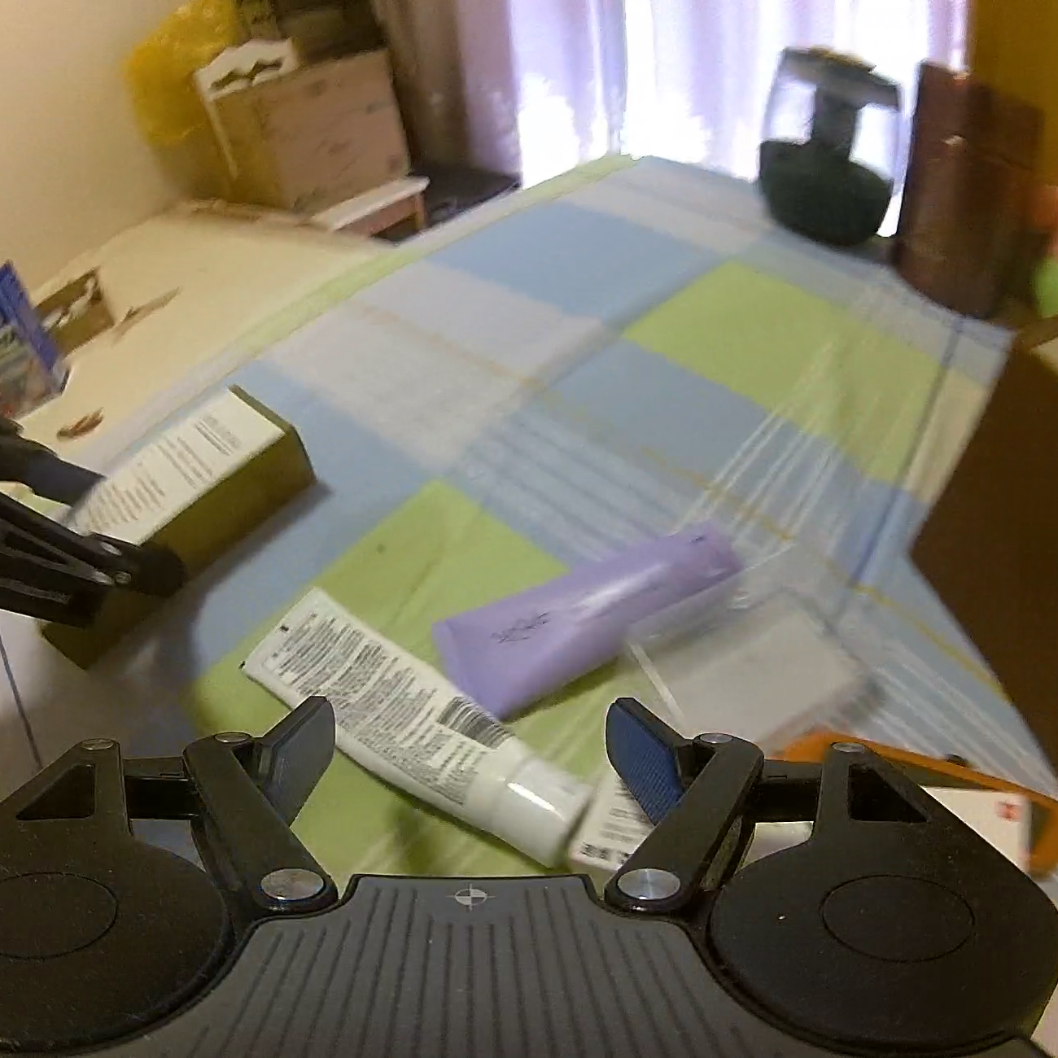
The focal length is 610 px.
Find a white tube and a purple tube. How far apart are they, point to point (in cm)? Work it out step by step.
White tube: at (391, 701), depth ≈ 18.8 cm
Purple tube: at (586, 627), depth ≈ 18.9 cm
Offset across the image ≈ 6.5 cm
Depth offset = 18.9 - 18.8 = 0.1 cm
Distance = sqrt(offset across the image^2 + depth offset^2) = sqrt(6.5^2 + 0.1^2) = 6.5 cm
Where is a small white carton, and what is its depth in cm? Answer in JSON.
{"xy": [602, 831], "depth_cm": 14.1}
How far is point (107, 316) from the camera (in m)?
1.132
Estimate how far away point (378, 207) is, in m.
1.348
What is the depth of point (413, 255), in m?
0.396
